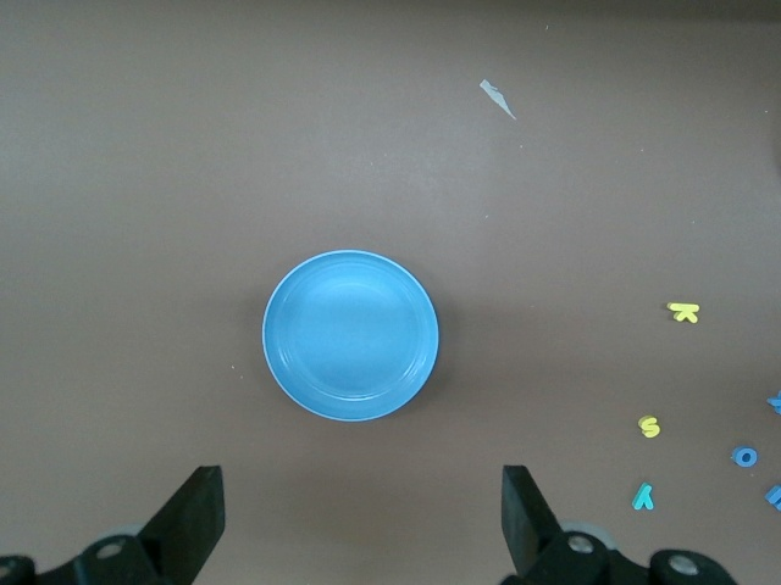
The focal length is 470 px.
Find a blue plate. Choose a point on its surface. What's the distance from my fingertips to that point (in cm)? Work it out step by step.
Where the fingertips would meet: pixel (364, 476), depth ≈ 16.4 cm
Blue plate: pixel (350, 332), depth ≈ 54.9 cm
Ahead = object depth − fingertip depth = 54.9 − 16.4 = 38.5 cm
Right of the fingertips ≈ -4.0 cm
Down from the fingertips ≈ -2.2 cm
Straight-line distance = √(ahead² + right² + down²) = √(38.5² + (-4.0)² + (-2.2)²) = 38.8 cm
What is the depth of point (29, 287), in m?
0.55
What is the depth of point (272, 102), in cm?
51.7
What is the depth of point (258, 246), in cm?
54.2
